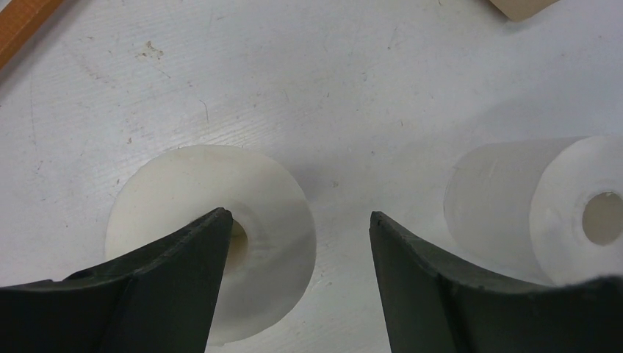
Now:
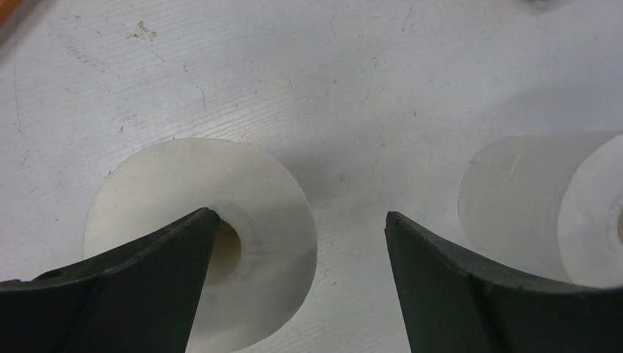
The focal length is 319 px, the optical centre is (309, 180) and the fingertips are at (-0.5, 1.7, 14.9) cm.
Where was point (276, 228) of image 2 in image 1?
[279, 225]
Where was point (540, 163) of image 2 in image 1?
[513, 167]
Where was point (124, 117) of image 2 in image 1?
[132, 129]
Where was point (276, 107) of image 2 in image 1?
[274, 119]
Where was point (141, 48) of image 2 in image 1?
[149, 66]
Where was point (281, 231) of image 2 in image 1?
[284, 227]
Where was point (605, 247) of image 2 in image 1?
[573, 241]
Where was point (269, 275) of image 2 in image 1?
[271, 267]
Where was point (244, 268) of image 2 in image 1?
[250, 261]
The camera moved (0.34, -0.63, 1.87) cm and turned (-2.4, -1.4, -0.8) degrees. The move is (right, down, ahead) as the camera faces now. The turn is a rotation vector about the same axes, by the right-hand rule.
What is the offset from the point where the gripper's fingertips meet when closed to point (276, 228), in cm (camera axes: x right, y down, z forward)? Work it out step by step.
In image 1: (279, 225)
Lens distortion: small
Without the rotation = (279, 225) rotated by (2.4, 1.4, 0.8) degrees = (286, 211)
Shift in y = 211 - 228 = -17 px
Pixels from centre = 211 - 180 = 31 px
Depth = (focal length * move down - pixels from centre * move ahead) / shift = (319 * (-0.63) - 31 * 1.87) / (-17) = (-200.97 - 57.97) / (-17) = -258.94 / (-17) = 15.2 cm
Right of the camera = (x - centre x) * depth / focal length = (276 - 309) * 15.2 / 319 = -1.6 cm
Down from the camera = (y - centre y) * depth / focal length = (228 - 180) * 15.2 / 319 = 2.3 cm
From the fingertips = (right, down, depth) - fingertips = (-1.6, 2.3, 15.2) - (-0.5, 1.7, 14.9) = (-1.1, 0.6, 0.3) cm
Between the fingers? yes
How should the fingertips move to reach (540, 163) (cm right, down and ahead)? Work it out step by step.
In image 1: (513, 167)
Lens distortion: small
Without the rotation = (513, 167) rotated by (2.4, 1.4, 0.8) degrees = (525, 156)
Shift in x = 525 - 540 = -15 px
Pixels from centre = 525 - 309 = 216 px
Depth = (focal length * move right - pixels from centre * move ahead) / shift = (319 * 0.34 - 216 * 1.87) / (-15) = (108.46 - 403.92) / (-15) = -295.46 / (-15) = 19.7 cm
Right of the camera = (x - centre x) * depth / focal length = (540 - 309) * 19.7 / 319 = 14.3 cm
Down from the camera = (y - centre y) * depth / focal length = (163 - 180) * 19.7 / 319 = -1.0 cm
From the fingertips = (right, down, depth) - fingertips = (14.3, -1.0, 19.7) - (-0.5, 1.7, 14.9) = (14.8, -2.7, 4.8) cm
Between the fingers? no
